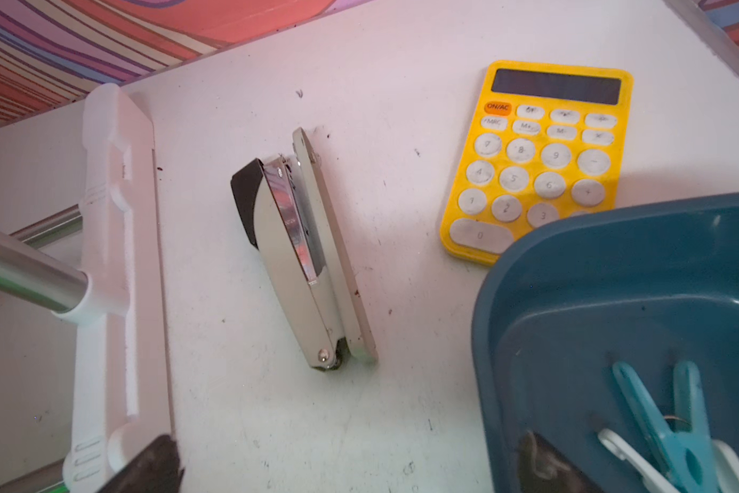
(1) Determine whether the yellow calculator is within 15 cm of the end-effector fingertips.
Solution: no
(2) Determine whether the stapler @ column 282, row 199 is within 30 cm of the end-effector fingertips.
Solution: yes
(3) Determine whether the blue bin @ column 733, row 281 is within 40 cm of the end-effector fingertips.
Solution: yes
